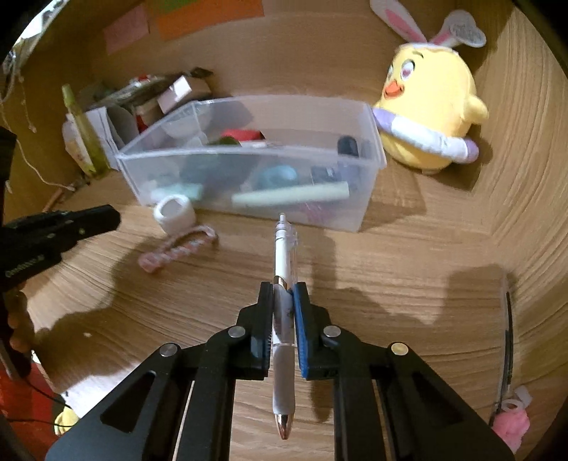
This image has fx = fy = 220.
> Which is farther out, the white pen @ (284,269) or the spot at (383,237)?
spot at (383,237)
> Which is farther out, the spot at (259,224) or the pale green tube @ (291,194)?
spot at (259,224)
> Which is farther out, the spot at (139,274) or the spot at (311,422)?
spot at (139,274)
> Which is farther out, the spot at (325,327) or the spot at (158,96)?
spot at (158,96)
